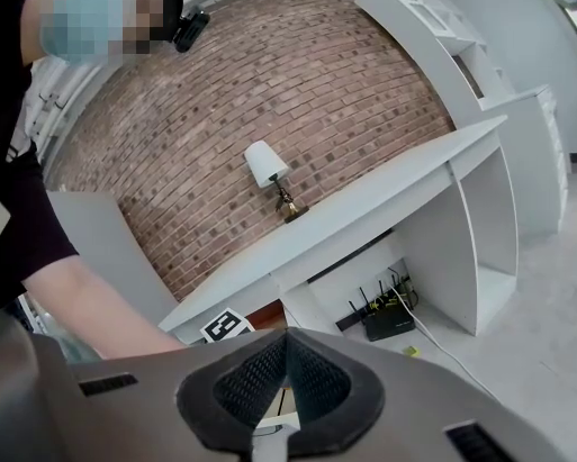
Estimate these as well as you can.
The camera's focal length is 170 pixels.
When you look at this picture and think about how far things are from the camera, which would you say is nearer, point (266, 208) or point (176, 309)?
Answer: Point (176, 309) is nearer the lens.
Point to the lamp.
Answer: (267, 165)
